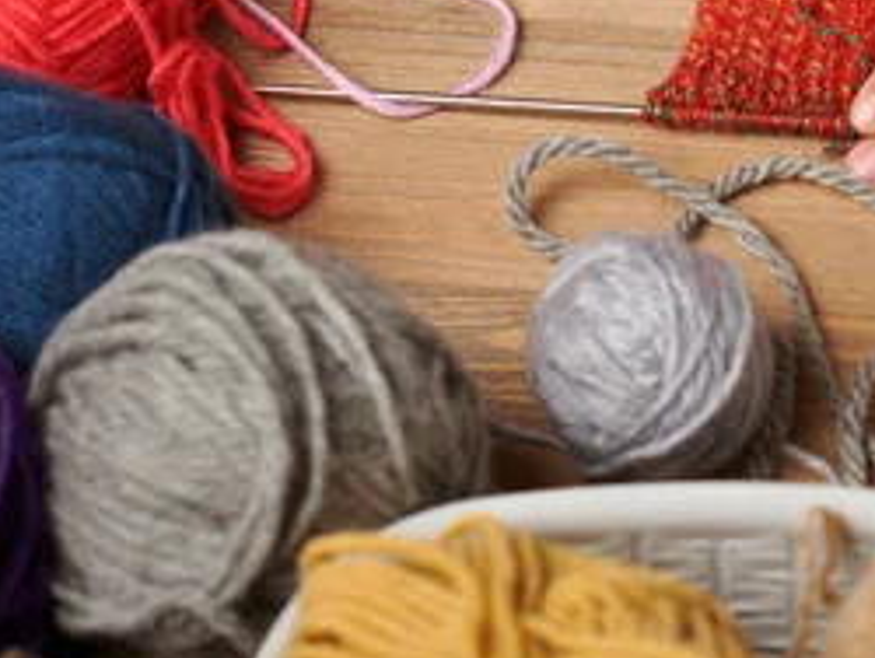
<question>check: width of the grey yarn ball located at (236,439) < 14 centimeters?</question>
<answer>yes</answer>
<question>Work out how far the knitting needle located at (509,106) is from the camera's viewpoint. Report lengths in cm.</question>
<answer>About 99.1 centimeters.</answer>
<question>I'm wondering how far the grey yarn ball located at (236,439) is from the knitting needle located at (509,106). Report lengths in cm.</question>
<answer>I'd say 20.7 centimeters.</answer>
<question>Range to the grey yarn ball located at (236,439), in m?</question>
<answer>The camera is 0.804 meters from the grey yarn ball located at (236,439).</answer>
